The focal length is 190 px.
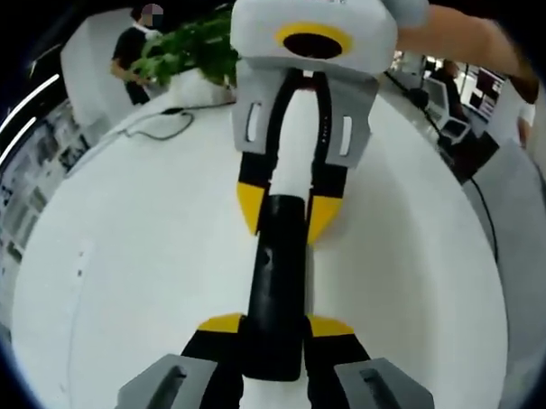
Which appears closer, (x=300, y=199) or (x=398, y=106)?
(x=300, y=199)

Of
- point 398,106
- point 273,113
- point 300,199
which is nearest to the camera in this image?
point 273,113

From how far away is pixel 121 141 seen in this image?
442 mm

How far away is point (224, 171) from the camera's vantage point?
25.9cm

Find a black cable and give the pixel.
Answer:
[162, 137]

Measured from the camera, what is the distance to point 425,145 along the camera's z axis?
0.307 m

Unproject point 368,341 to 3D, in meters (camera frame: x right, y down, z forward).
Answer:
(0.076, 0.107, 0.109)

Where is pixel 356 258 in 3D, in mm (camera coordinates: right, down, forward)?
(77, 49, 161)

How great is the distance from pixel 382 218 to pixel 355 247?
5.5cm

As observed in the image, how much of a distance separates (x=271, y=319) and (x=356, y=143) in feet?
0.401

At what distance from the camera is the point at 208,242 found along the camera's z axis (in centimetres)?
18.3

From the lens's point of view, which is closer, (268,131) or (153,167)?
(268,131)

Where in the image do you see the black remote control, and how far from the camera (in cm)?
[276,284], 11.5 cm

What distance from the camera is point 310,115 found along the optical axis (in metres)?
0.382

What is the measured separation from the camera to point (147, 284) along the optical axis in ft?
0.495

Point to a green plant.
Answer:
(190, 51)

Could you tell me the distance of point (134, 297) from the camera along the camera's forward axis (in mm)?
140

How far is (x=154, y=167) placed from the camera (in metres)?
0.291

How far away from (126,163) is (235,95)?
32.8 cm

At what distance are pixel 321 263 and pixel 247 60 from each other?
0.166 meters
